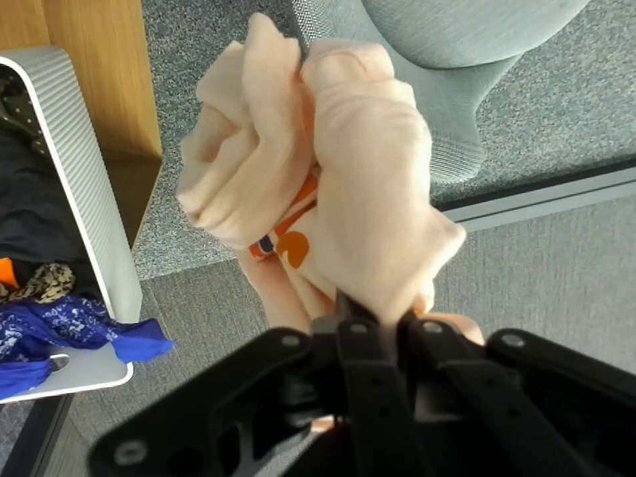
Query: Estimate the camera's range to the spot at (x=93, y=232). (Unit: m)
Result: About 0.494 m.
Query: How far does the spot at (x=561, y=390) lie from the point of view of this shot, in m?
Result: 0.112 m or so.
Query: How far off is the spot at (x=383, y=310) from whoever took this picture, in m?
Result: The depth is 0.148 m.
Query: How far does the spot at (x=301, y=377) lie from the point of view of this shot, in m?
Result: It's roughly 0.118 m from the lens.
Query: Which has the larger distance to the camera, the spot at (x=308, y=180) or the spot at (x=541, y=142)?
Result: The spot at (x=541, y=142) is the farther one.
